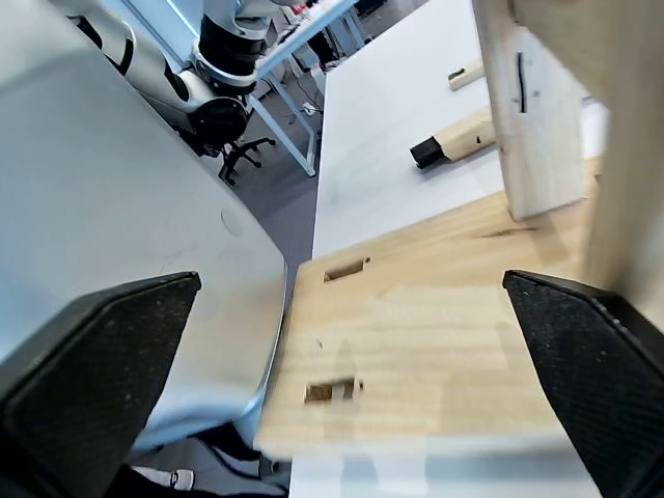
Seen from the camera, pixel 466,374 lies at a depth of 15.7 centimeters.
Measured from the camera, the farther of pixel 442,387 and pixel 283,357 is pixel 283,357.
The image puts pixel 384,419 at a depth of 16.7 centimeters.
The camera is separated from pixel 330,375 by 20.3 centimeters.
